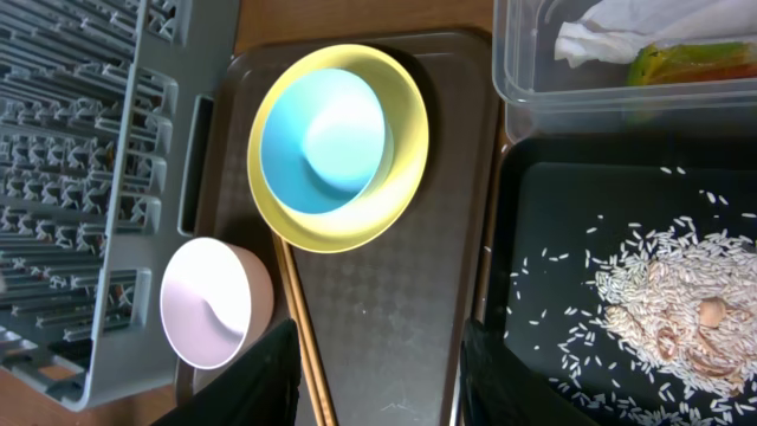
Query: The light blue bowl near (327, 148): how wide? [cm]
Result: It measures about 11.5 cm.
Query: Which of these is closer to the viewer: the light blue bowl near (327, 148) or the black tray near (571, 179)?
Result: That would be the black tray.
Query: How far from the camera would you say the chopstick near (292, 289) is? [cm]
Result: 36.5 cm or so.
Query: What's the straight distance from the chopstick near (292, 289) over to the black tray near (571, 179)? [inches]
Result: Close to 10.1 in.
